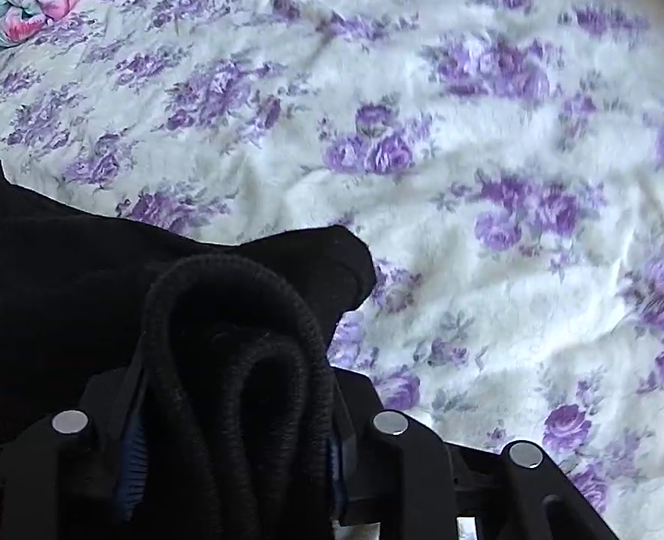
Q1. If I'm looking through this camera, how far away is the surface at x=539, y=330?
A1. It's 13 cm away.

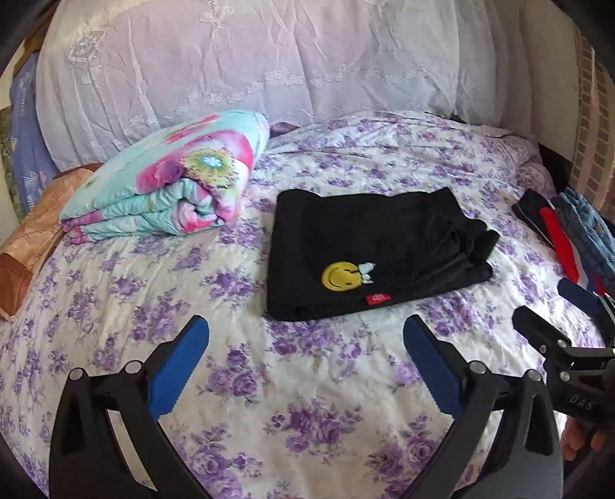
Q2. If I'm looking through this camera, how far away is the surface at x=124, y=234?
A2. It's 33 cm away.

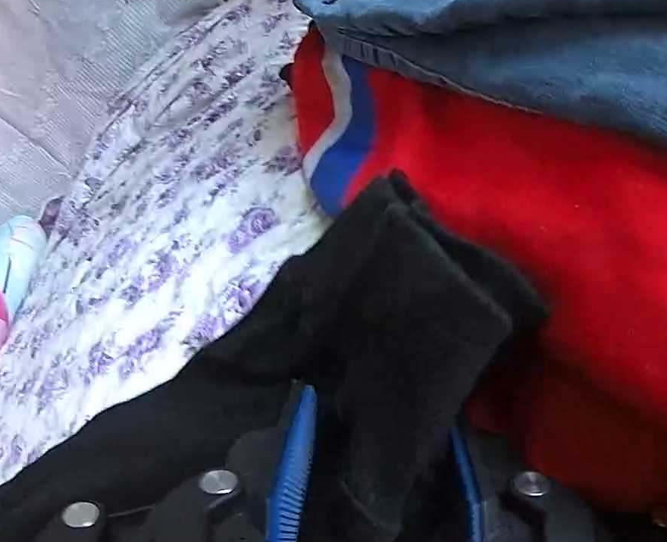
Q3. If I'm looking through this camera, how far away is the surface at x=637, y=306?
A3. It's 7 cm away.

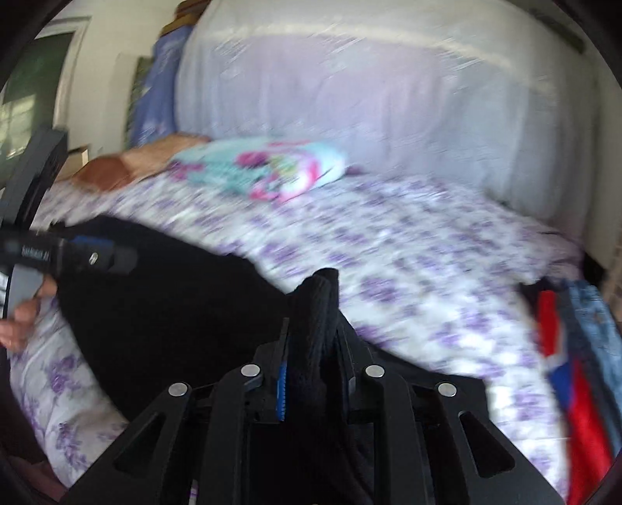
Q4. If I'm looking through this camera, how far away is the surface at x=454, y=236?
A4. It's 56 cm away.

